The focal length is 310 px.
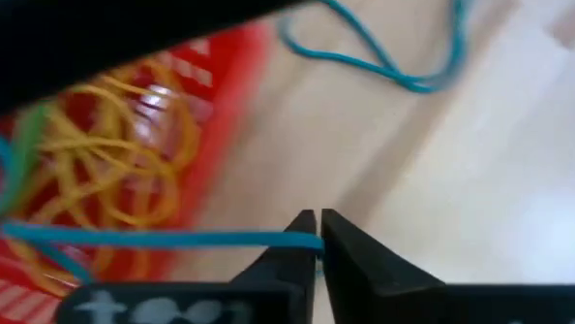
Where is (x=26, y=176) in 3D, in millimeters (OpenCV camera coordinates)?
(-91, 5, 109)

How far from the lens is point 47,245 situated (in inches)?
4.41

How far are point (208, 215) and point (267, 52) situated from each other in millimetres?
71

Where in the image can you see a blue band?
[154, 238]

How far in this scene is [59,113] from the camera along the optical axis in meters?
0.111

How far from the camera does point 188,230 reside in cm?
12.2

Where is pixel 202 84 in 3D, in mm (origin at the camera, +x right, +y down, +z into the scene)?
(-34, -30, 125)

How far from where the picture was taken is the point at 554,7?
0.150m

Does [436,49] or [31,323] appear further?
[436,49]

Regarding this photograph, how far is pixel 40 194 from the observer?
0.112 metres

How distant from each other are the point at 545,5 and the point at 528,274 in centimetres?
12.9

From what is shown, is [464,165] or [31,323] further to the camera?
[464,165]

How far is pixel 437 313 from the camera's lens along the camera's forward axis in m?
0.038

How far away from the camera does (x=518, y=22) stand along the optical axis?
0.147m

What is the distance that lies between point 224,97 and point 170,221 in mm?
53

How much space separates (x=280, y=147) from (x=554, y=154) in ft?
0.436

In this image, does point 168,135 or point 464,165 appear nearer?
point 168,135

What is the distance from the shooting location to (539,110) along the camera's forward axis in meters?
0.147
